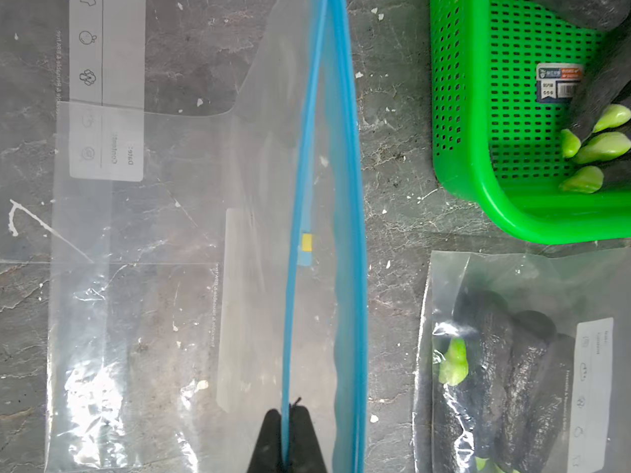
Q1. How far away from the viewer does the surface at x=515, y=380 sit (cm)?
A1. approx. 31.3cm

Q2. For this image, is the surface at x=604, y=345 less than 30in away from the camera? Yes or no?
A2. yes

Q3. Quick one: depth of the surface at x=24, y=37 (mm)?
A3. approx. 229mm

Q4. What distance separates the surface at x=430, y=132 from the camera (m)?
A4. approx. 0.318m

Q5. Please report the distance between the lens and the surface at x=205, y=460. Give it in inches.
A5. approx. 10.8in

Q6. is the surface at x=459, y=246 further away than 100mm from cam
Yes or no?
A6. yes

